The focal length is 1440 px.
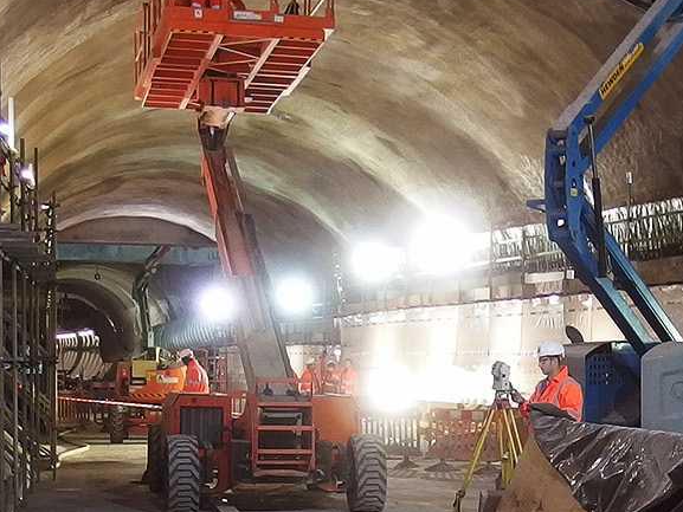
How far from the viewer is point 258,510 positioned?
1657 cm

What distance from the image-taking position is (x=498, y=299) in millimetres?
25412

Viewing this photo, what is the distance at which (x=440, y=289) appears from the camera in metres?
29.4

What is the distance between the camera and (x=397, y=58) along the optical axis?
2367cm

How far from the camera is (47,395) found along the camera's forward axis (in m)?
25.0

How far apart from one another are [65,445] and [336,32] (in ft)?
37.3

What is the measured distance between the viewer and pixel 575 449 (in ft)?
33.2

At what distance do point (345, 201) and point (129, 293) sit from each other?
10.3 m

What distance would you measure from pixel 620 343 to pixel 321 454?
4155 millimetres

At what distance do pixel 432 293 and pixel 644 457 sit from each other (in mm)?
20700

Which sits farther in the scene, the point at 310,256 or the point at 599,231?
the point at 310,256

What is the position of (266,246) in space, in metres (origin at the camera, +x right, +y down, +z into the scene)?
(-1.93, -0.23, 40.11)

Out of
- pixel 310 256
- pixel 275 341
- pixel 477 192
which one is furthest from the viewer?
pixel 310 256

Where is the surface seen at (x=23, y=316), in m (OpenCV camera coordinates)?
(-5.24, 1.06, 25.50)

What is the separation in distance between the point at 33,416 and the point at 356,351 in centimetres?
1539

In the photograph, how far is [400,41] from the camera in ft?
75.0

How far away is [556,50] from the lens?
66.4ft

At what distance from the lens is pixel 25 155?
2373 cm

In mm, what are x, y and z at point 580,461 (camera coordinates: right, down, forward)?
(1666, 1440, 9936)

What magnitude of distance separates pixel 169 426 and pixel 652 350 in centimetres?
617

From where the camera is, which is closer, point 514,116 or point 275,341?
point 275,341

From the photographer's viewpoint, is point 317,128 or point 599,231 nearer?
point 599,231

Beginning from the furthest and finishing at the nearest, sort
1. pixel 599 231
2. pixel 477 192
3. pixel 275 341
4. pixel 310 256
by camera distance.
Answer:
pixel 310 256 → pixel 477 192 → pixel 275 341 → pixel 599 231
